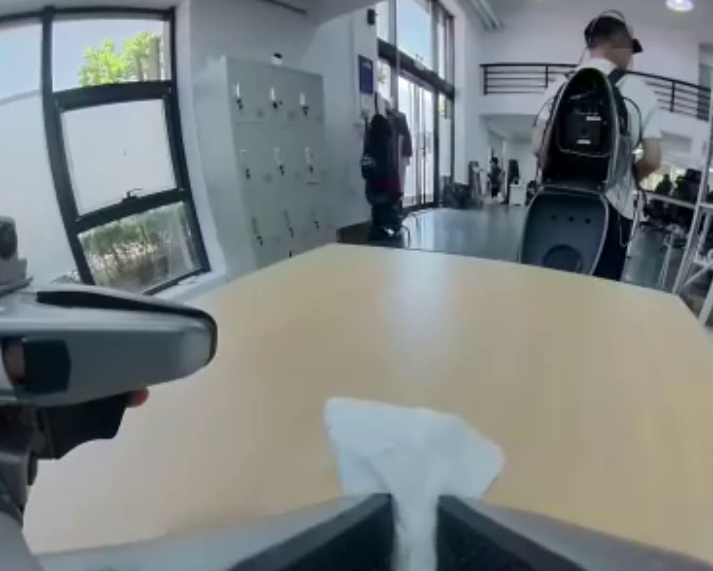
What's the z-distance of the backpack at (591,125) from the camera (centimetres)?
About 79.8 cm
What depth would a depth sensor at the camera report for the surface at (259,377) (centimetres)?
About 34.4 cm
